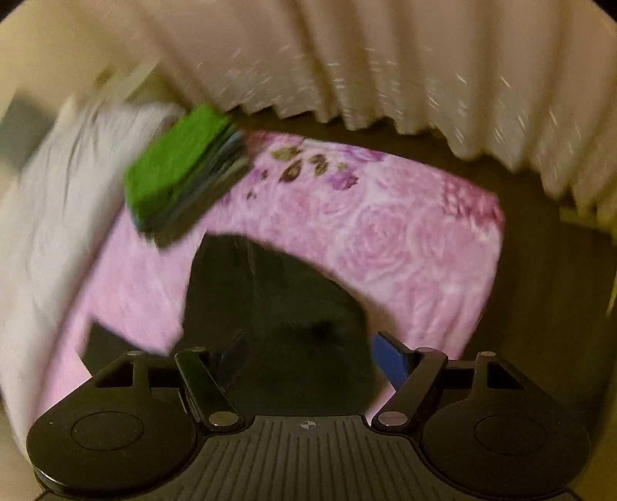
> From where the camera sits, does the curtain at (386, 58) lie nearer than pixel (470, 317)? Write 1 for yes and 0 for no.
0
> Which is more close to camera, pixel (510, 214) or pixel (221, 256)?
Pixel (221, 256)
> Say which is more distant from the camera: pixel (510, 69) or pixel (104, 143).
Pixel (104, 143)
